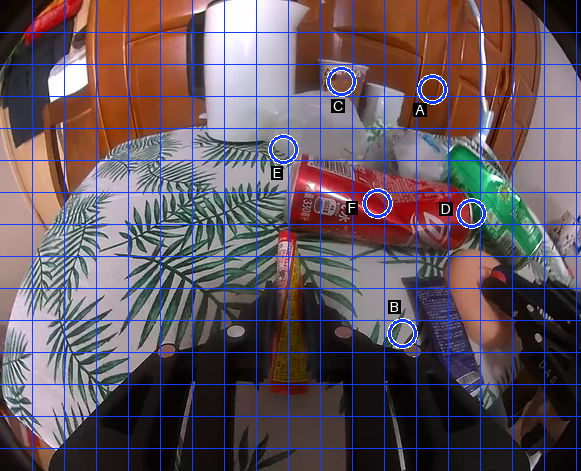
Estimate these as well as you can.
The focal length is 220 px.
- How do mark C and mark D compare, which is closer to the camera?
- Mark D.
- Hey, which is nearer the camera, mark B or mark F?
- Mark B.
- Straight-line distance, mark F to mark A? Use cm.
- About 52.0 centimetres.
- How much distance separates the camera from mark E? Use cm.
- About 23.3 centimetres.
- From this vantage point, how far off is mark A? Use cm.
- About 37.6 centimetres.
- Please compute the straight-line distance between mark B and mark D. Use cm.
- About 10.4 centimetres.
